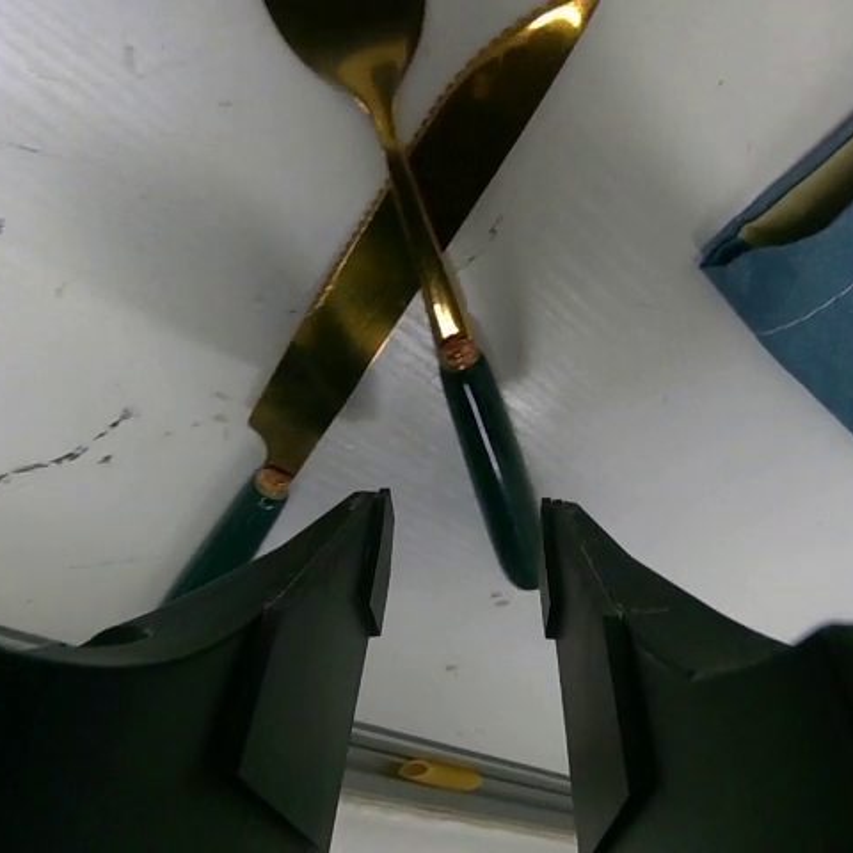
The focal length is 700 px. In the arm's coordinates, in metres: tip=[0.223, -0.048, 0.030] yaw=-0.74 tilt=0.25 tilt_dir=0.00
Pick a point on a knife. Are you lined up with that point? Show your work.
Knife: pixel (478, 116)
Spot straight below the gripper: (446, 443)
Gap right in the image ≈ 0.008 m
Gap up in the image ≈ 0.075 m
Image right, in the arm's axes = (cos(yaw), sin(yaw)) = (cos(-0.74), sin(-0.74)) = (0.738, -0.674)
Image up, in the arm's axes = (-sin(yaw), cos(yaw)) = (0.674, 0.738)
Move = gap right × image right + gap up × image up = 0.008 × (0.738, -0.674) + 0.075 × (0.674, 0.738) = (0.056, 0.050) m
Target = tip + move = (0.223, -0.048) + (0.056, 0.050) = (0.279, 0.002) m
Length of the move = √(0.056² + 0.050²) = 0.075 m
Lined up (within 0.02 m)? 0.075 ≥ 0.02, so no
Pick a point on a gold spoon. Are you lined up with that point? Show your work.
Gold spoon: pixel (356, 43)
Spot straight below the gripper: (446, 443)
Gap right in the image ≈ -0.012 m
Gap up in the image ≈ 0.087 m
Image right, in the arm's axes = (cos(yaw), sin(yaw)) = (cos(-0.74), sin(-0.74)) = (0.738, -0.674)
Image up, in the arm's axes = (-sin(yaw), cos(yaw)) = (0.674, 0.738)
Move = gap right × image right + gap up × image up = -0.012 × (0.738, -0.674) + 0.087 × (0.674, 0.738) = (0.050, 0.072) m
Target = tip + move = (0.223, -0.048) + (0.050, 0.072) = (0.273, 0.024) m
Length of the move = √(0.050² + 0.072²) = 0.088 m
Lined up (within 0.02 m)? 0.088 ≥ 0.02, so no
